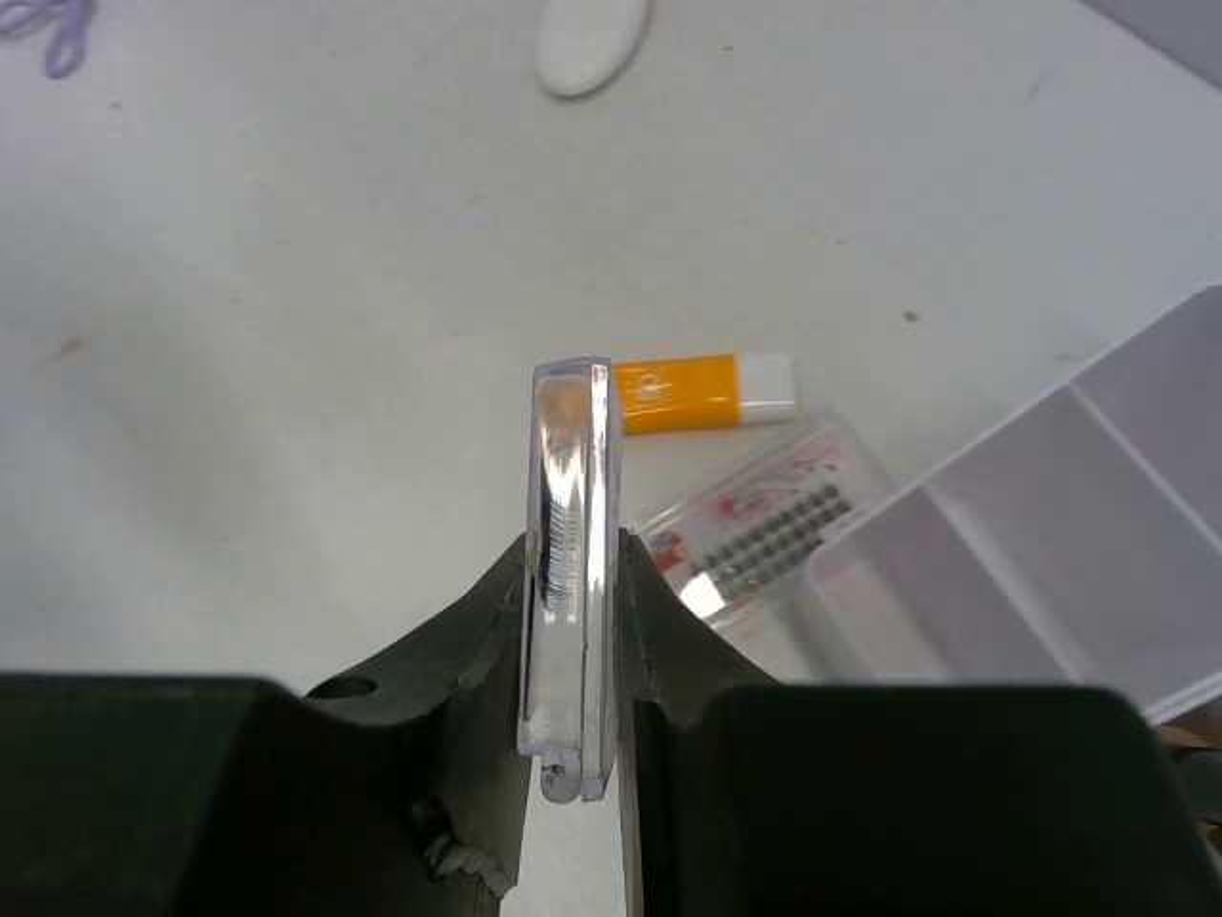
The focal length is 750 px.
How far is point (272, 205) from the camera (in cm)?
45.6
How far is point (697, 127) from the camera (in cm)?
43.5
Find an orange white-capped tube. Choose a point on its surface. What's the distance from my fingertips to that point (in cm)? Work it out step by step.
Where the fingertips would meet: at (579, 553), depth ≈ 14.9 cm
Orange white-capped tube: at (728, 390), depth ≈ 35.5 cm
Ahead = object depth - fingertip depth = 35.5 - 14.9 = 20.6 cm
Right of the fingertips ≈ 6.2 cm
Down from the fingertips ≈ -5.4 cm
Distance = √(ahead² + right² + down²) = √(20.6² + 6.2² + (-5.4)²) = 22.2 cm
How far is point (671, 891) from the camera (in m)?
0.059
